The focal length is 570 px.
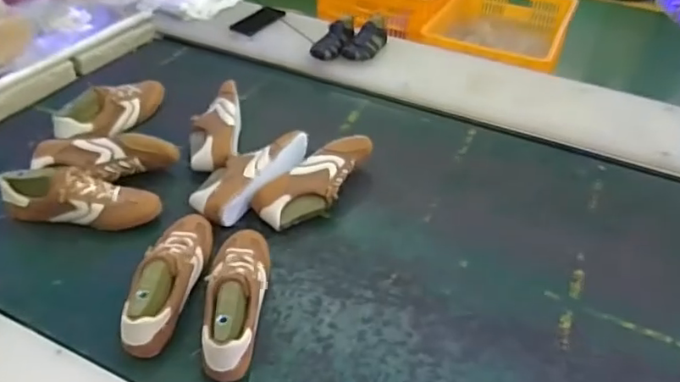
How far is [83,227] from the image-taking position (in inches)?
38.43

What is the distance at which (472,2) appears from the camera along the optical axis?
89.97 inches

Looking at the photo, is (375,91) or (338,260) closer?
(338,260)

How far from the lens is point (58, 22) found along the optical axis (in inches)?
57.29

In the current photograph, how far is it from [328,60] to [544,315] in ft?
2.634

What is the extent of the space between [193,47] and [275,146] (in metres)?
0.667

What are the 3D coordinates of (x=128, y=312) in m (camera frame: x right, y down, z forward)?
(-0.282, 0.161, 0.758)

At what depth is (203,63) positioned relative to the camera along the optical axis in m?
1.489

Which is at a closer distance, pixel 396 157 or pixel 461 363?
pixel 461 363

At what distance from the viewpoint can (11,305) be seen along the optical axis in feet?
2.782

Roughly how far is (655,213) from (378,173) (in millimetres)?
510

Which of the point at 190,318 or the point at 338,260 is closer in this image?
the point at 190,318

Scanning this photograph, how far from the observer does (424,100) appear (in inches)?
54.56

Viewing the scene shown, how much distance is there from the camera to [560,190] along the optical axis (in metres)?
1.125

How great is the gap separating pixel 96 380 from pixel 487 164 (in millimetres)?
827

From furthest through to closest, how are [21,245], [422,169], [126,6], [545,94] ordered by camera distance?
1. [126,6]
2. [545,94]
3. [422,169]
4. [21,245]

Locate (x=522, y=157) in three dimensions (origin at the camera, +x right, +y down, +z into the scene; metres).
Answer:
(0.388, -0.072, 1.211)

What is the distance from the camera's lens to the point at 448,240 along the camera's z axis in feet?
3.258

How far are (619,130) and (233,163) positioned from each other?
0.823 metres

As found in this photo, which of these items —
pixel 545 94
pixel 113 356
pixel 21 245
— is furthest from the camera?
pixel 545 94

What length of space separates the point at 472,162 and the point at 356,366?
558 millimetres

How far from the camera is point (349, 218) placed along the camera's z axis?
40.85 inches

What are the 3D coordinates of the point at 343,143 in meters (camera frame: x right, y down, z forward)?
(0.006, -0.090, 1.077)
